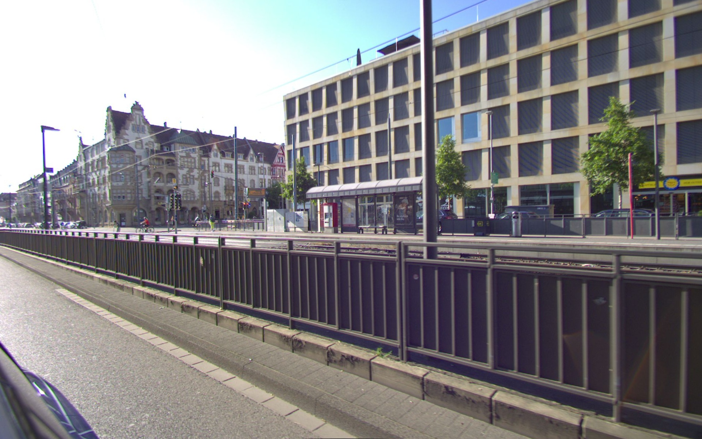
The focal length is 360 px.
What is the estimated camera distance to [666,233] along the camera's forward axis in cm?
1319

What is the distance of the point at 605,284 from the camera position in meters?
5.15

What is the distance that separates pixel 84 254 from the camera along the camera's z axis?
9195 millimetres

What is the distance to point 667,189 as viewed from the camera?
87.9ft

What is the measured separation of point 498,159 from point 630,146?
11.8m

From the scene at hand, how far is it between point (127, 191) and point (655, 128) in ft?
269

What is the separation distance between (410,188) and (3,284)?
49.3 feet

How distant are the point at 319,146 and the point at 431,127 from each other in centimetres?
4902

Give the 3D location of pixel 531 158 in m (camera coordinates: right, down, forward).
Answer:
(16.71, -5.26, 32.82)

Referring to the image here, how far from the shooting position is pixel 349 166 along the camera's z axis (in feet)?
153

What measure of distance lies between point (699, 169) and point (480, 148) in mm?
15711

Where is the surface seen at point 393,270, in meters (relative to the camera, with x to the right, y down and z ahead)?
(0.90, 0.96, 6.91)

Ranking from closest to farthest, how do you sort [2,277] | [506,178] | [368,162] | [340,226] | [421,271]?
[421,271]
[2,277]
[340,226]
[506,178]
[368,162]

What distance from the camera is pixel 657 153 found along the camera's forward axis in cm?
2279

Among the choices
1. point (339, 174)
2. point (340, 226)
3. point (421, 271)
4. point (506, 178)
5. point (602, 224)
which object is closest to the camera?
point (421, 271)

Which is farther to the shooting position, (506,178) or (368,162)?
(368,162)

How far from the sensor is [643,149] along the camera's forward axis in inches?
863

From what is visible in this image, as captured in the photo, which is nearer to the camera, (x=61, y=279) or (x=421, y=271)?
(x=421, y=271)

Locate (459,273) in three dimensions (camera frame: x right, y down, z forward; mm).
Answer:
(1994, 942, 6397)

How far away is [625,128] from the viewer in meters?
22.3

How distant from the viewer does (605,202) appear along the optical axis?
29286 millimetres

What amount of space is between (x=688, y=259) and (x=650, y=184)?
22.7 meters

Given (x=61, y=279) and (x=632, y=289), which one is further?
(x=61, y=279)
